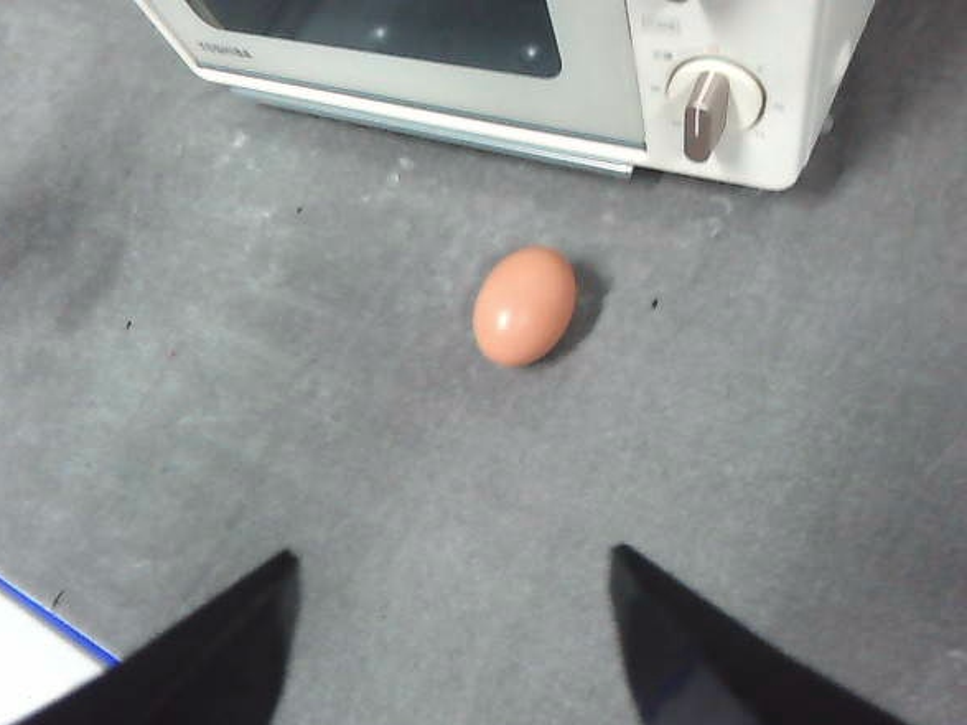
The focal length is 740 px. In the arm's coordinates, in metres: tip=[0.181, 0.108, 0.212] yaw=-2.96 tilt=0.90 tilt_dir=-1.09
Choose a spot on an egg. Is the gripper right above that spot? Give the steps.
Egg: at (526, 300)
Going straight down, the gripper lands at: (629, 691)
Offset right in the picture ~ -0.021 m
Offset up in the picture ~ 0.154 m
Picture right, in the arm's axes = (cos(yaw), sin(yaw)) = (cos(-2.96), sin(-2.96)) = (-0.984, -0.181)
Picture up, in the arm's axes = (-sin(yaw), cos(yaw)) = (0.181, -0.984)
Move = offset right * picture right + offset up * picture up = -0.021 * (-0.984, -0.181) + 0.154 * (0.181, -0.984) = (0.049, -0.148) m
New position = tip + move = (0.181, 0.108) + (0.049, -0.148) = (0.230, -0.040) m
Length of the move = sqrt(0.049**2 + (-0.148)**2) = 0.156 m
Lined up (within 0.02 m)? 0.156 >= 0.02, so no
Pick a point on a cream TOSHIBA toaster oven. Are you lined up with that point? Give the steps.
Cream TOSHIBA toaster oven: at (709, 89)
Going straight down, the gripper lands at: (629, 691)
Offset right in the picture ~ 0.062 m
Offset up in the picture ~ 0.189 m
Picture right, in the arm's axes = (cos(yaw), sin(yaw)) = (cos(-2.96), sin(-2.96)) = (-0.984, -0.181)
Picture up, in the arm's axes = (-sin(yaw), cos(yaw)) = (0.181, -0.984)
Move = offset right * picture right + offset up * picture up = 0.062 * (-0.984, -0.181) + 0.189 * (0.181, -0.984) = (-0.027, -0.197) m
New position = tip + move = (0.181, 0.108) + (-0.027, -0.197) = (0.154, -0.089) m
Length of the move = sqrt((-0.027)**2 + (-0.197)**2) = 0.199 m
Lined up (within 0.02 m)? 0.199 >= 0.02, so no
